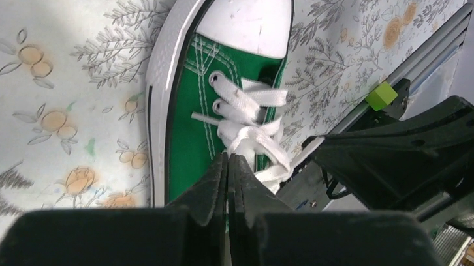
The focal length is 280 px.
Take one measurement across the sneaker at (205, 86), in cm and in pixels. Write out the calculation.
Actual size ~ 8.4 cm
Edges: (147, 86), (279, 86)
Apparent size = 279 - 147 = 132 px
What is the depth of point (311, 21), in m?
0.253
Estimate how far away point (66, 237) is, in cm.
3.1
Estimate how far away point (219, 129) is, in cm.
17.2
